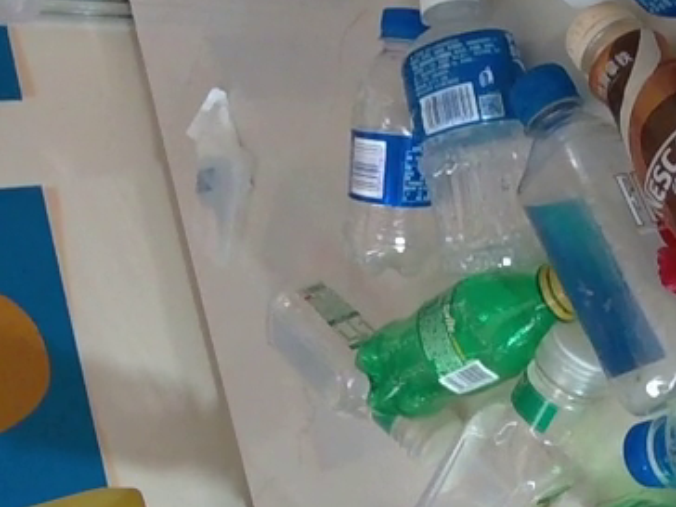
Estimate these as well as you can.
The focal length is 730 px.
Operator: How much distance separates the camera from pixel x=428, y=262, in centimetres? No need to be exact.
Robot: About 45 cm.
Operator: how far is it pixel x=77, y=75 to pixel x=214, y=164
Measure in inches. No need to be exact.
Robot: About 13 in.
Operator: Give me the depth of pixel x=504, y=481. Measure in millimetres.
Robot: About 373 mm.
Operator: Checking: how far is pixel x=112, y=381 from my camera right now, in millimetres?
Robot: About 858 mm.
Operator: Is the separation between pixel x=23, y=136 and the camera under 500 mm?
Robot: No.
